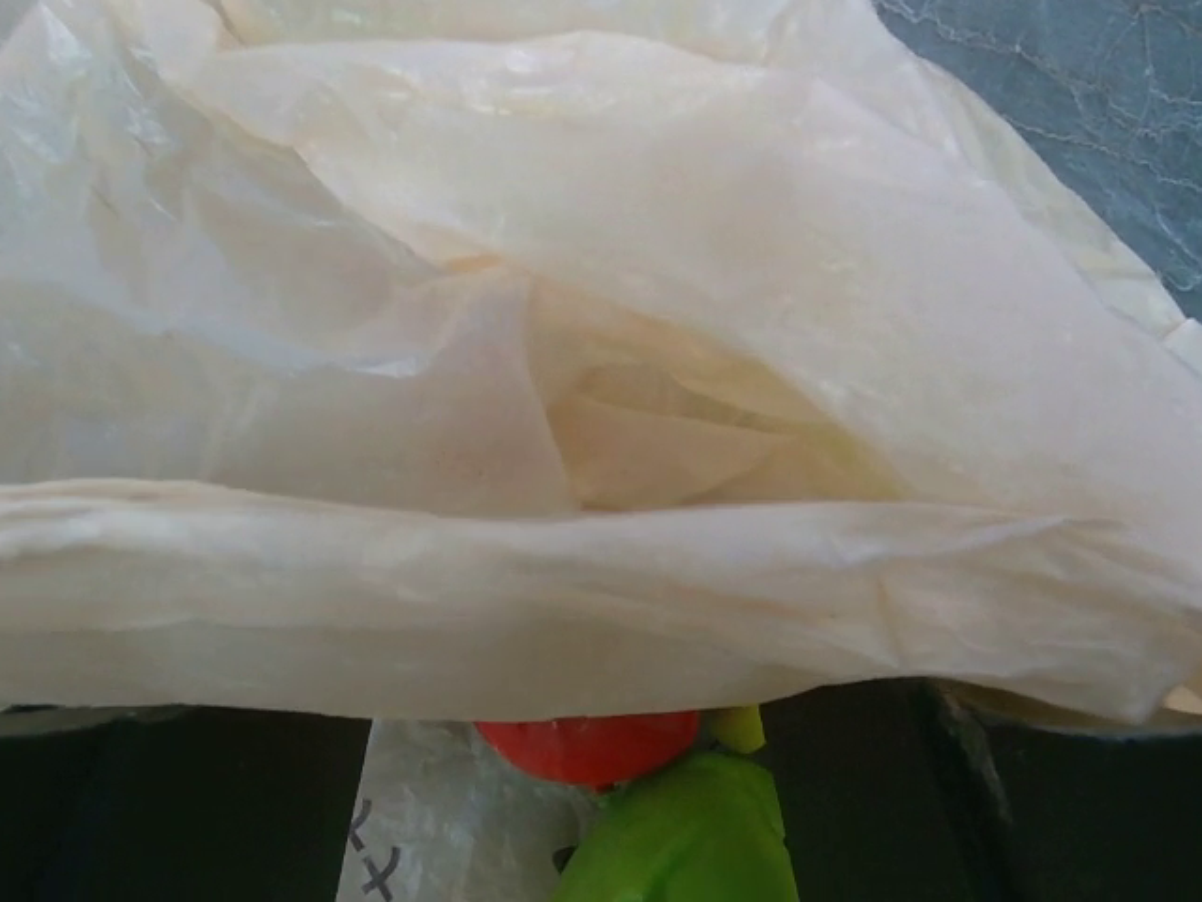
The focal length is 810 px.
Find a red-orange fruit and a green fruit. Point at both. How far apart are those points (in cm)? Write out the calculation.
Red-orange fruit: pixel (588, 743), depth ≈ 14.7 cm
Green fruit: pixel (692, 842), depth ≈ 14.8 cm
Gap across the image ≈ 2.7 cm
Depth gap = 14.8 - 14.7 = 0.1 cm
Total distance = √(gap across the image² + depth gap²) = √(2.7² + 0.1²) = 2.7 cm
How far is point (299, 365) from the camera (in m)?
0.141
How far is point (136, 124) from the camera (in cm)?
16.0
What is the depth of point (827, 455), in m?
0.131
